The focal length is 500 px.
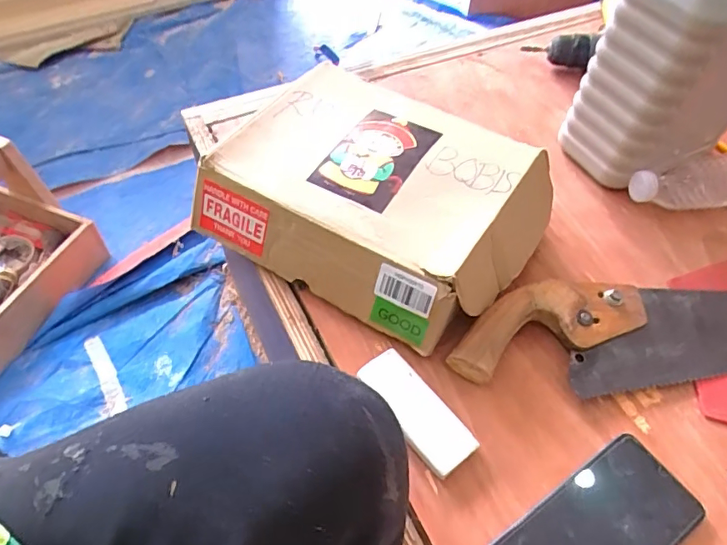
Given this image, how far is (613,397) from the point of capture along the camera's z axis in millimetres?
410

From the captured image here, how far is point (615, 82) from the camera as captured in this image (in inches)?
20.08

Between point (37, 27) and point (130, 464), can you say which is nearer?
point (130, 464)

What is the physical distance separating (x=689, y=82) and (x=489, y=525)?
0.41 metres

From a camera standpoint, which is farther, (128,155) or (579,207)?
(128,155)

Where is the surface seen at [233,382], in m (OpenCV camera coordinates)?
(-0.077, 0.066, 0.301)

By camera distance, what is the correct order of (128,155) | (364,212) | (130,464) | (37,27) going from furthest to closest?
(37,27) > (128,155) > (364,212) > (130,464)

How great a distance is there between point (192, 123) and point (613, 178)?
0.48 m

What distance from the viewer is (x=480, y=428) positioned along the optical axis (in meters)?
0.40

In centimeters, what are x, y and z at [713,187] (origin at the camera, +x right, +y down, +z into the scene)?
(36.7, -8.9, 52.9)

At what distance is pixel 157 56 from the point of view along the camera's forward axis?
1.32 m

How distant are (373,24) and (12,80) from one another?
2.940 ft

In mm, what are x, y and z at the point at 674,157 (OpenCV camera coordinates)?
(327, -121, 531)

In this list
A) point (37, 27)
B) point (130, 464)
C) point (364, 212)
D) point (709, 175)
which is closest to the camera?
point (130, 464)

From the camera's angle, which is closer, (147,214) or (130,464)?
(130,464)

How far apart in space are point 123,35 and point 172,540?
54.84 inches

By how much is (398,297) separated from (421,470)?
0.13 meters

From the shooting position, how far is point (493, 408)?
41.0 cm

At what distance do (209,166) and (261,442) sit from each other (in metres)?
0.29

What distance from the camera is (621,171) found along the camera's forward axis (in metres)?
0.52

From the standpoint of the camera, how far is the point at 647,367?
423 millimetres

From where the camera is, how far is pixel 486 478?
0.38 m

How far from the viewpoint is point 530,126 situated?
1.980 ft
